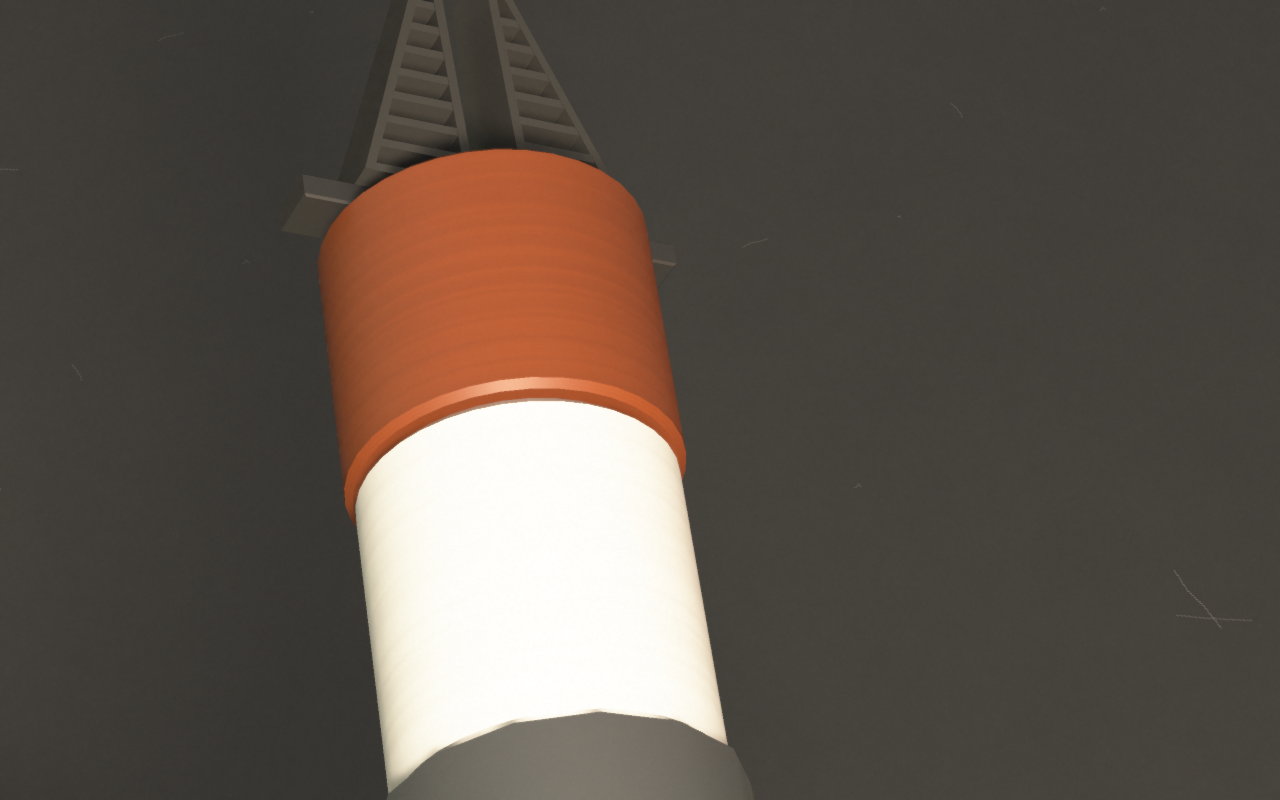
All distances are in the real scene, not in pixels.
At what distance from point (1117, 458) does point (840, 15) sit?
0.314 metres

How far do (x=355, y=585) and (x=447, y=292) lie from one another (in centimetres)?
118.3

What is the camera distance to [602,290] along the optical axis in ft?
2.867

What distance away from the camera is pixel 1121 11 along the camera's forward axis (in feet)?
7.382

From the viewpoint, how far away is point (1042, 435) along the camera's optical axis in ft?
6.857

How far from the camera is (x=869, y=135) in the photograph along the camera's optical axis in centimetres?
220.1

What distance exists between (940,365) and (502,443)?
1.282 m

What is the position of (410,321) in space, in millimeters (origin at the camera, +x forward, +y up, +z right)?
(867, 16, -47)

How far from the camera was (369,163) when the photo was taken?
0.899 m

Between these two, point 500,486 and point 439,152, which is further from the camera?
point 439,152

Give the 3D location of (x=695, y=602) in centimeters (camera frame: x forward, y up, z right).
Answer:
(84.8, -4.0, 1.1)

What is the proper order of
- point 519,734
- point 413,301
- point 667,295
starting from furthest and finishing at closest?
point 667,295, point 413,301, point 519,734

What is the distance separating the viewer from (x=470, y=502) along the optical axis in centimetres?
83.9

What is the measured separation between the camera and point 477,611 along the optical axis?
825mm

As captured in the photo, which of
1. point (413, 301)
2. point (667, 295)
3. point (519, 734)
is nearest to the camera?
point (519, 734)

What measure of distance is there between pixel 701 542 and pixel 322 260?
1160 millimetres

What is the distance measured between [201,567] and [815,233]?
363 millimetres

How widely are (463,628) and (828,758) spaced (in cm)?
117.1

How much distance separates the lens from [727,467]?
208.0cm

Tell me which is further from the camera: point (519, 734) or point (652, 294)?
point (652, 294)

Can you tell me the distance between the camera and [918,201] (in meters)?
2.176

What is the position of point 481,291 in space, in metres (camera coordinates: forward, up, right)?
(0.865, 0.022, -0.032)
